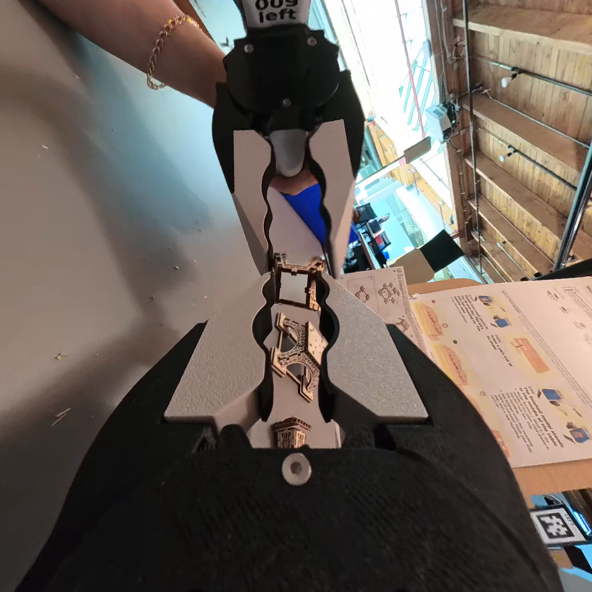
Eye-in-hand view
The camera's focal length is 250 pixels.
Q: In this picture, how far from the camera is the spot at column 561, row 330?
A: 17.0 inches
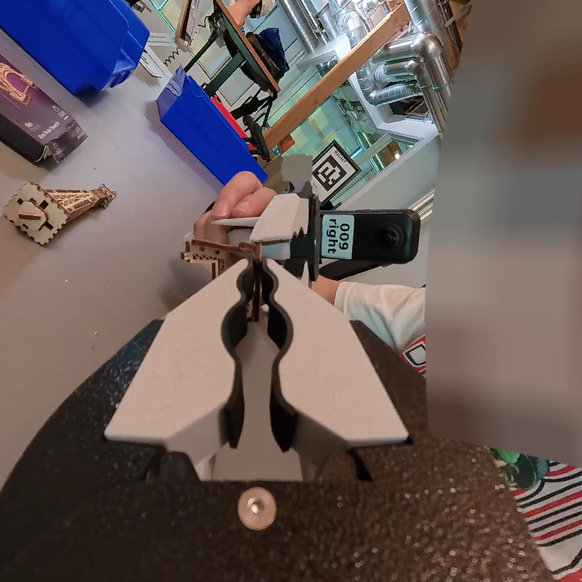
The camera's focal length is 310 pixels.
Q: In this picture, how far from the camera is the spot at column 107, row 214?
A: 10.0 inches
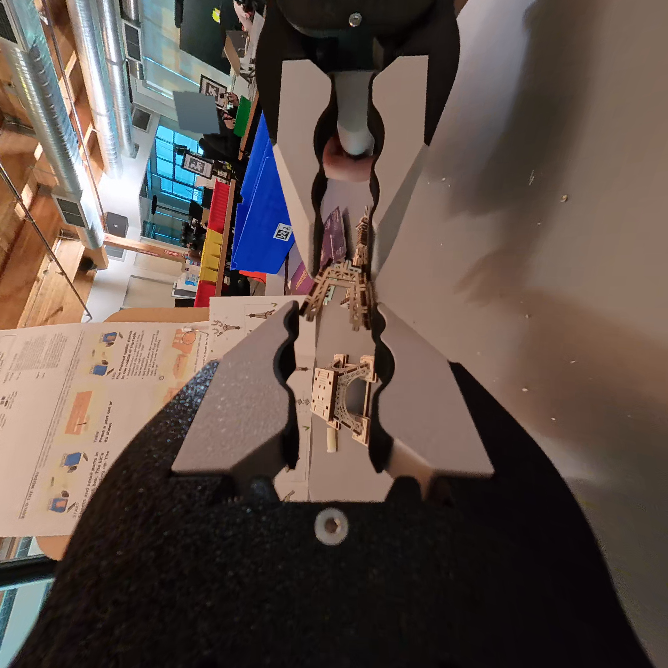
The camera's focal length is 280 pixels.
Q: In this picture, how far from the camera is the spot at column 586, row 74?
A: 5.8 inches
